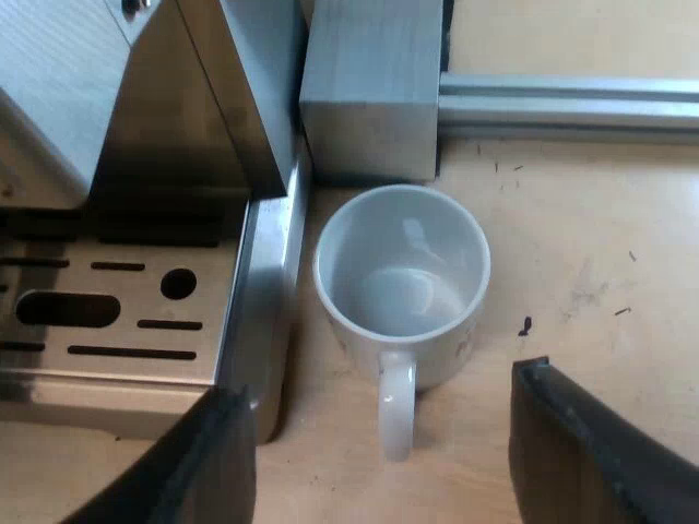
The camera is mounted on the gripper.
the espresso machine located at (197,120) → the pale wooden worktop located at (590,262) length = 24.4 cm
which farther the mug located at (401,284) vs the espresso machine located at (197,120) = The mug
sensor-to-grey block located at (371,87) distance = 37.6 cm
the pale wooden worktop located at (590,262) or point (217,314) in front = Point (217,314)
